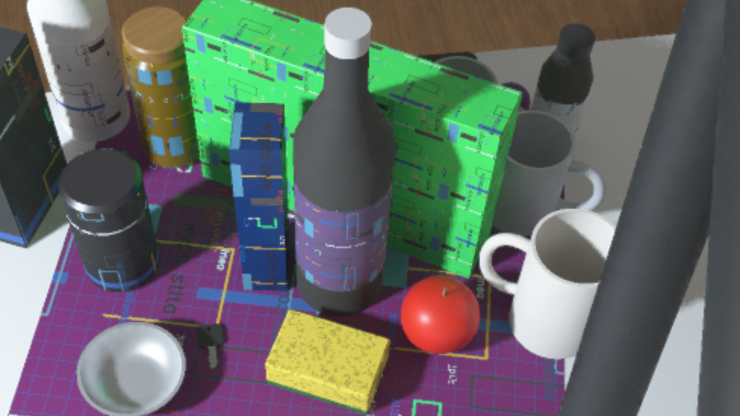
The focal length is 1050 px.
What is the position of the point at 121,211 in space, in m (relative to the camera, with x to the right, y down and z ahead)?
(-0.195, 0.002, 0.820)

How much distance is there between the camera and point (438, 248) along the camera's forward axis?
0.916 meters

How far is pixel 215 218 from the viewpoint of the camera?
95.9cm

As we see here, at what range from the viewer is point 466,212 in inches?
33.93

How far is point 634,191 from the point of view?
1.690 ft

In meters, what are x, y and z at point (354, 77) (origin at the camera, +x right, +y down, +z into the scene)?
(-0.010, -0.086, 0.705)

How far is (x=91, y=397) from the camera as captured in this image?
824 mm

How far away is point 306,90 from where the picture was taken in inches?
32.75

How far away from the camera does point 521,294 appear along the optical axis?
0.859 metres

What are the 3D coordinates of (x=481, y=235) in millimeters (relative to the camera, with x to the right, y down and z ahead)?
(96, 23, 902)

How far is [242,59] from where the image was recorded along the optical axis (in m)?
0.837

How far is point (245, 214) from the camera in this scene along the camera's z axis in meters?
0.825
